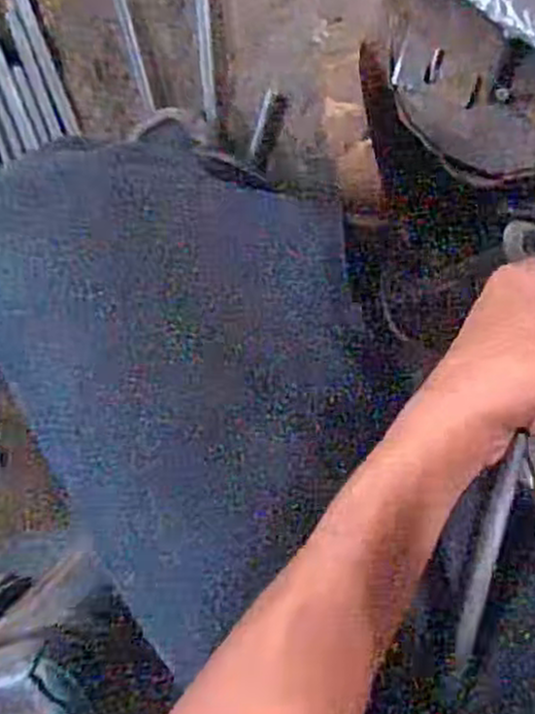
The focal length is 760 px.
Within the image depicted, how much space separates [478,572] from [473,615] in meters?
0.02

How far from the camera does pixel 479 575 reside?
14.12 inches

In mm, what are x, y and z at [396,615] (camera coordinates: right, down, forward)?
(58, 115, 336)

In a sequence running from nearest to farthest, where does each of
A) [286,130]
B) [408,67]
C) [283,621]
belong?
[283,621] < [408,67] < [286,130]

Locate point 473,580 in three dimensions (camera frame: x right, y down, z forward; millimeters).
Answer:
(99, 107, 358)

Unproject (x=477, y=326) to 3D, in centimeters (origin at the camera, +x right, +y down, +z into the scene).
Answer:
(10.0, -1.4, 35.4)

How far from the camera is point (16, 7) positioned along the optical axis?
2.778ft

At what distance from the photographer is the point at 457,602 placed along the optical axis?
354 millimetres

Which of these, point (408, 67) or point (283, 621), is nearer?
point (283, 621)

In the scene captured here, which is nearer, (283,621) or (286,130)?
(283,621)

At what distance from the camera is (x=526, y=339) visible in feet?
1.08

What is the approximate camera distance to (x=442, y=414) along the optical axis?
325 mm

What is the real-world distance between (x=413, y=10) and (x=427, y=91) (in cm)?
6.1

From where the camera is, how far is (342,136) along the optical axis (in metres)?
0.63

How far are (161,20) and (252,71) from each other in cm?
11.0

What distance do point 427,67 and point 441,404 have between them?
363 millimetres

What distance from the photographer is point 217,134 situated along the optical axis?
80.2 cm

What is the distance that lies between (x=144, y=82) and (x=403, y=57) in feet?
1.09

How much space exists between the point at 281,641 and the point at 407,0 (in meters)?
0.47

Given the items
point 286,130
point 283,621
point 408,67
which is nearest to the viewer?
point 283,621

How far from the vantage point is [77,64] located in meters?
0.85

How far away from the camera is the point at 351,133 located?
0.63 metres
